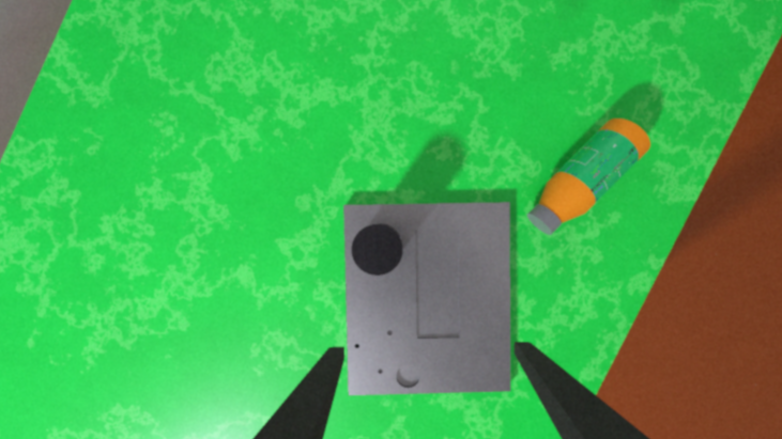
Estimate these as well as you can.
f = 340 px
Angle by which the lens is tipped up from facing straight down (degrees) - 1°
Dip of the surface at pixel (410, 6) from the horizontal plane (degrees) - 0°
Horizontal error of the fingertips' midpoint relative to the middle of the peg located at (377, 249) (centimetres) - 4.4 cm
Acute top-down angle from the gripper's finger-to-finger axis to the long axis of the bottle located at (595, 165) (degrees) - 44°
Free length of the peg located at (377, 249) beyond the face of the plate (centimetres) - 6.5 cm
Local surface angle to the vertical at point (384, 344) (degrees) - 90°
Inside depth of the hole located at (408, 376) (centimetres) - 0.5 cm
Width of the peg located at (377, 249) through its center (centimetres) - 4.2 cm
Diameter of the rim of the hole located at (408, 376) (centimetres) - 2.5 cm
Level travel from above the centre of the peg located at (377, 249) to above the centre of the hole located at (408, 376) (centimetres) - 13.8 cm
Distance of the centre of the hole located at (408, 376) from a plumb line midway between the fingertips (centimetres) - 10.4 cm
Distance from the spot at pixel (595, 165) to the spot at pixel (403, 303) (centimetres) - 22.3 cm
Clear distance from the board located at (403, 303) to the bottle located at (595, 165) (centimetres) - 1.6 cm
